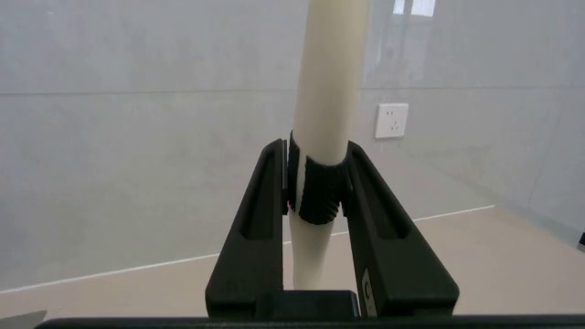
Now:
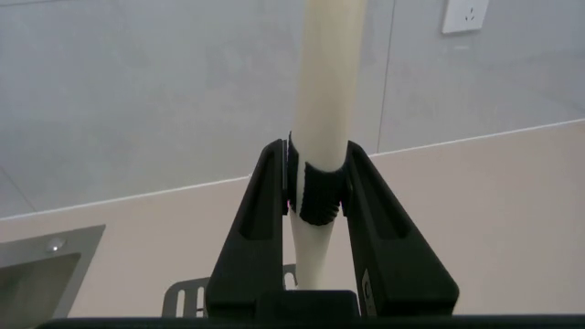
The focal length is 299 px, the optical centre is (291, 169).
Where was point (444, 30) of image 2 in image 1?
[377, 136]
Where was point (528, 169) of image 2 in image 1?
[451, 249]
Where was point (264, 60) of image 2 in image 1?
[231, 152]
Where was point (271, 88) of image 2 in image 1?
[235, 175]
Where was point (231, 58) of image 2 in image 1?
[203, 148]
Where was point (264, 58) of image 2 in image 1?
[232, 151]
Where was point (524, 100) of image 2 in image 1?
[442, 191]
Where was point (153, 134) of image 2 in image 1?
[118, 213]
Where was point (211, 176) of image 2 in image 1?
[170, 255]
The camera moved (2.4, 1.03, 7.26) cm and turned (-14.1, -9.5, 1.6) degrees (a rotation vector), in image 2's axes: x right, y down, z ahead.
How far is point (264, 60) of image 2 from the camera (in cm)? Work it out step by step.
In image 1: (231, 152)
Lens distortion: small
Without the rotation = (231, 152) rotated by (14.1, 9.5, -1.6) degrees = (279, 78)
Parallax in y = 78 - 60 = 18 px
Pixels from centre = 78 - 169 = -91 px
Depth = (focal length · move down - pixels from centre · move ahead) / parallax = (299 · 1.03 - (-91) · 7.26) / 18 = (307.97 - (-660.66)) / 18 = 968.63 / 18 = 53.8 cm
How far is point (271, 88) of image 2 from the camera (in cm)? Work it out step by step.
In image 1: (235, 175)
Lens distortion: small
Without the rotation = (235, 175) rotated by (14.1, 9.5, -1.6) degrees = (284, 102)
Parallax in y = 102 - 88 = 14 px
Pixels from centre = 102 - 169 = -67 px
Depth = (focal length · move down - pixels from centre · move ahead) / parallax = (299 · 1.03 - (-67) · 7.26) / 14 = (307.97 - (-486.42)) / 14 = 794.39 / 14 = 56.7 cm
